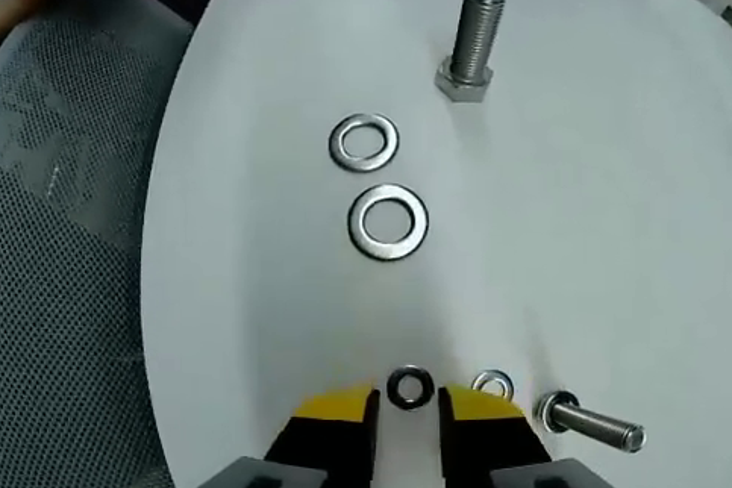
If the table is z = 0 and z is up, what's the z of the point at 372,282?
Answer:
0.000 m
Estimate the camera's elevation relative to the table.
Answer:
0.135 m
